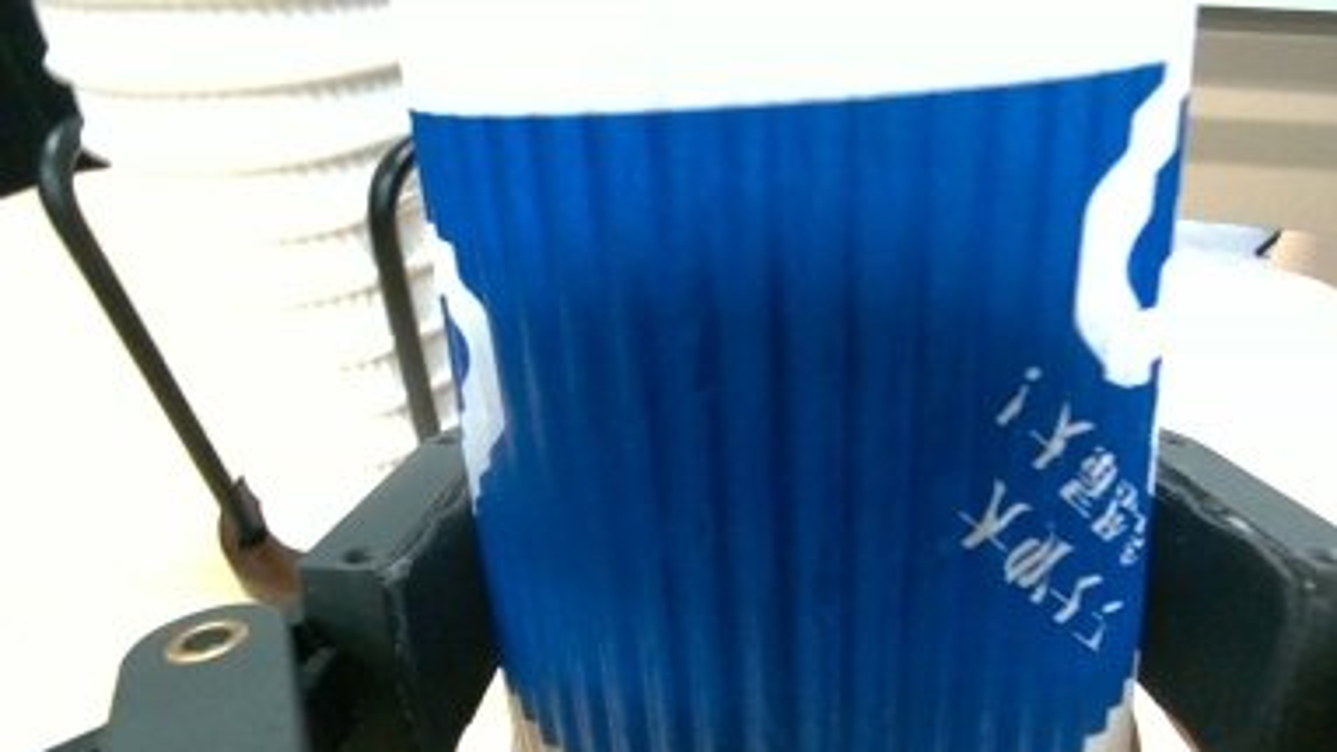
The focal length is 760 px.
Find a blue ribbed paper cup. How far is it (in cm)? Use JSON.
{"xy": [789, 435], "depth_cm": 4.9}
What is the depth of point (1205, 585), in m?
0.072
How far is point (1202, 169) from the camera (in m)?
1.372
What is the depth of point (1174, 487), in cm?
7.7
